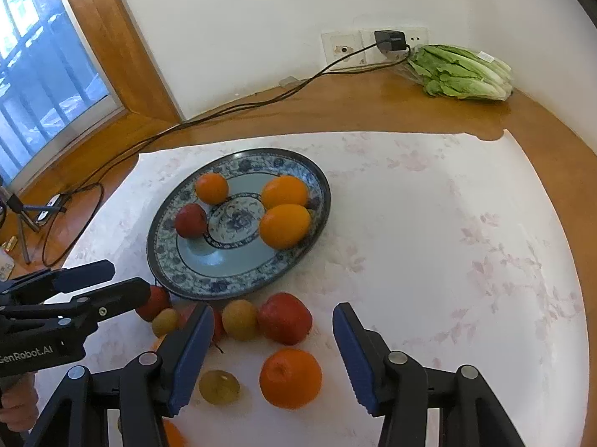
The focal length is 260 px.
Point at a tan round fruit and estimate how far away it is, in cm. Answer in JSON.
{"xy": [240, 314], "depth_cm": 15.8}
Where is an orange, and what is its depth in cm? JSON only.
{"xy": [291, 375], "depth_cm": 12.2}
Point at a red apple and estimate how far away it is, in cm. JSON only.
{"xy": [159, 301], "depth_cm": 18.2}
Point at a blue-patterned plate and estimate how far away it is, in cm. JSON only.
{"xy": [228, 263], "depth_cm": 20.8}
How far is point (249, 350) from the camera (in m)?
0.17
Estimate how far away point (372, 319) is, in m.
0.15
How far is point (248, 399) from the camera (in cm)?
14.4
